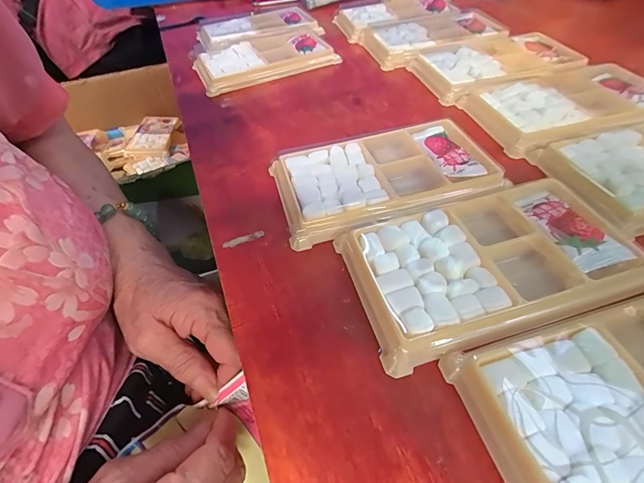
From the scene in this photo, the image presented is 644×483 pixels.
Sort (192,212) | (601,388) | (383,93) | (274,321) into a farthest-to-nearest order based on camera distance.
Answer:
(192,212) → (383,93) → (274,321) → (601,388)

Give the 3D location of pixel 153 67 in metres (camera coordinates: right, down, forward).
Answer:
(-0.338, -0.348, 0.682)

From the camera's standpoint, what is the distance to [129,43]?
77.6 centimetres

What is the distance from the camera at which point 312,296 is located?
17.4 cm

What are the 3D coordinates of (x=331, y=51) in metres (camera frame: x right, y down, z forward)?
(0.010, -0.197, 0.353)

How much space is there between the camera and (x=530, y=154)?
0.755ft

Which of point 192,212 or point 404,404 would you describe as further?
point 192,212

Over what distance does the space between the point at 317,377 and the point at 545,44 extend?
1.212 feet

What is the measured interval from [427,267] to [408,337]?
0.04 m

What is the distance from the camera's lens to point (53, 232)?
0.19 m

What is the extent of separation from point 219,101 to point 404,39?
0.20 meters

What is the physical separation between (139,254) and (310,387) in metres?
0.18

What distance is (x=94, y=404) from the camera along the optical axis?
21.8 centimetres

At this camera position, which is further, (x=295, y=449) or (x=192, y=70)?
(x=192, y=70)

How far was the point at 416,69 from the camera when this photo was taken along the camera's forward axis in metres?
0.32

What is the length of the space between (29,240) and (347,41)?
0.37 m

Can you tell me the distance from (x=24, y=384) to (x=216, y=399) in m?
0.10

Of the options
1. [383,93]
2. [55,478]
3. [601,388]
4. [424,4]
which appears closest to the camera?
[601,388]

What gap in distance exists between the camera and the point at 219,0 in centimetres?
52.4

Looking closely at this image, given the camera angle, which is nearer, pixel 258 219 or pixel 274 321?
pixel 274 321

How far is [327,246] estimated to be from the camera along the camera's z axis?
7.63 inches

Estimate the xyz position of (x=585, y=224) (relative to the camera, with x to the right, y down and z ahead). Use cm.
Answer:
(13.5, -0.9, 17.4)

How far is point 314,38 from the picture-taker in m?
0.37
